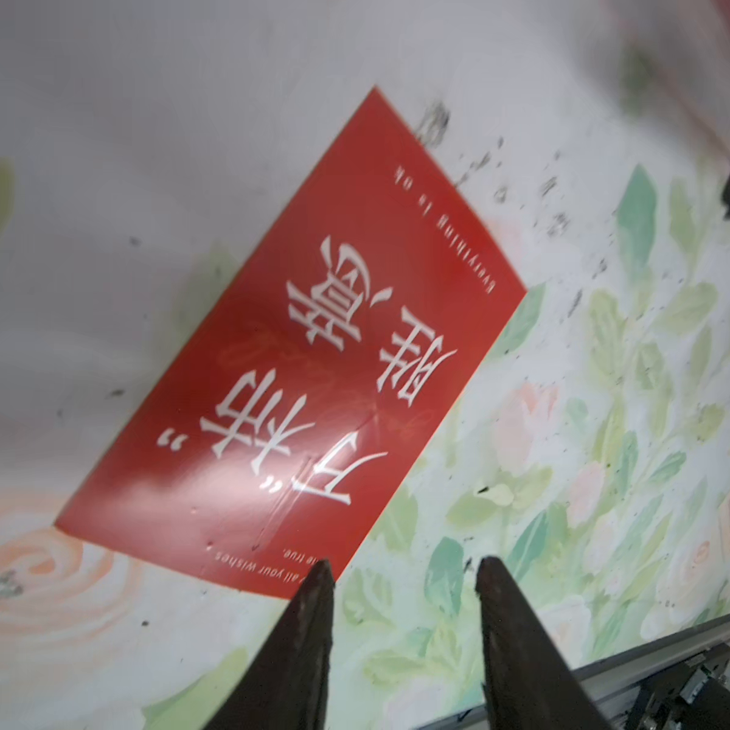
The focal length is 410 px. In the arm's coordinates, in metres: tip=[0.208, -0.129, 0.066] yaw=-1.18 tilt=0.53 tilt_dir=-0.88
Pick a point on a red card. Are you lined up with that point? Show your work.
Red card: pixel (247, 477)
Spot straight below the gripper: (331, 459)
Offset right in the image ≈ -0.027 m
Offset up in the image ≈ 0.002 m
Image right, in the arm's axes = (cos(yaw), sin(yaw)) = (cos(-1.18), sin(-1.18)) = (0.381, -0.925)
Image up, in the arm's axes = (-sin(yaw), cos(yaw)) = (0.925, 0.381)
Move = offset right × image right + offset up × image up = -0.027 × (0.381, -0.925) + 0.002 × (0.925, 0.381) = (-0.008, 0.026) m
Target = tip + move = (0.208, -0.129) + (-0.008, 0.026) = (0.200, -0.103) m
Distance to move = √((-0.008)² + 0.026²) = 0.027 m
Lined up (within 0.02 m)? 0.027 ≥ 0.02, so no
